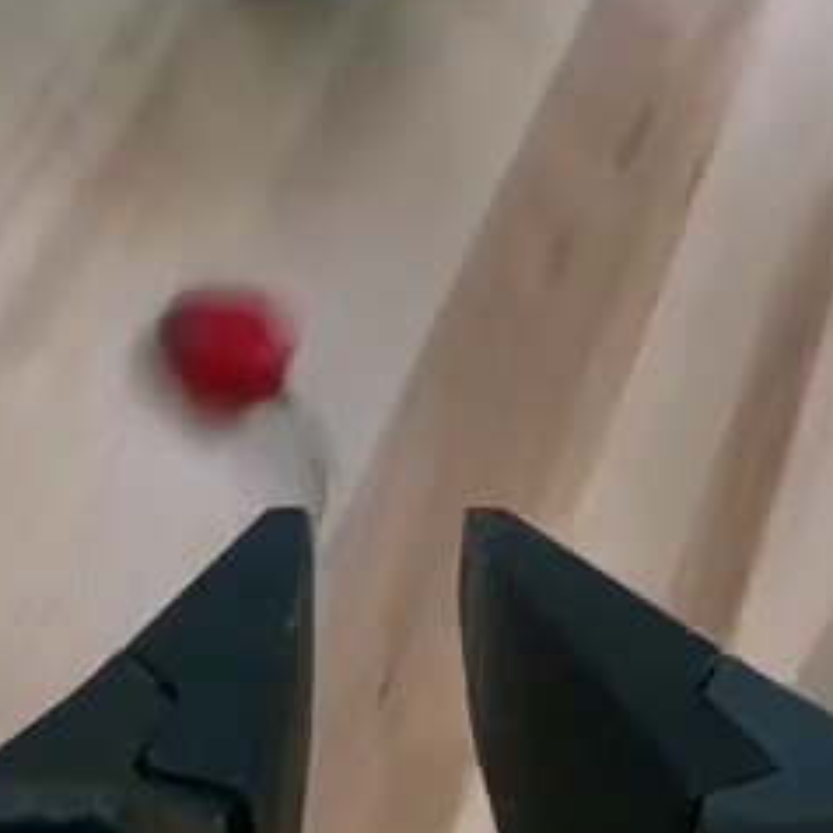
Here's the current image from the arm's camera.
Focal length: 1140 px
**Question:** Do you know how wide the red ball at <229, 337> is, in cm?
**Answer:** 2.2 cm.

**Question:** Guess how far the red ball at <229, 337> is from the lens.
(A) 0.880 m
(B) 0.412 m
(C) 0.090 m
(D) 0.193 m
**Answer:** D

